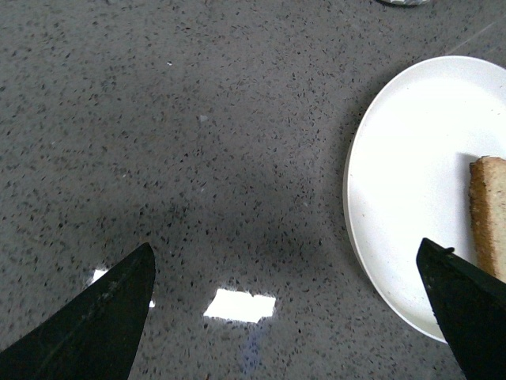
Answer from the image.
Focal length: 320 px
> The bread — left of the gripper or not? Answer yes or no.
no
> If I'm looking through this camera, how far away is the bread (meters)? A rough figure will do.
0.20 m
